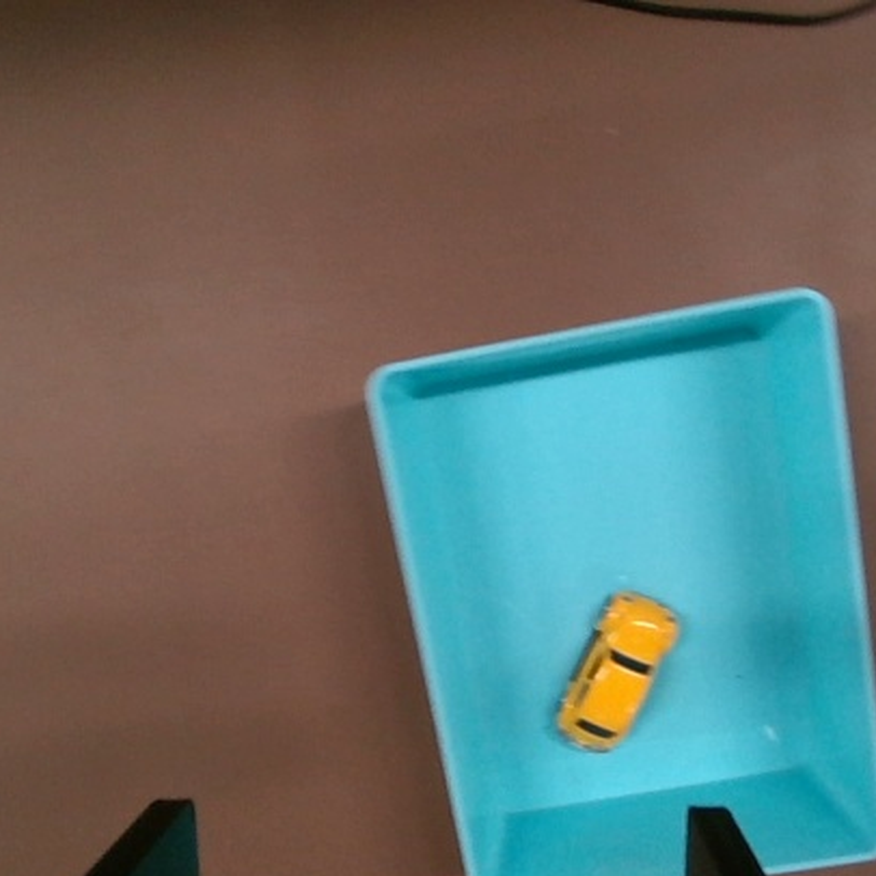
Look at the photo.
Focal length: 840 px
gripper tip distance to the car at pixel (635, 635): 38 cm
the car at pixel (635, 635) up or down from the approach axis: down
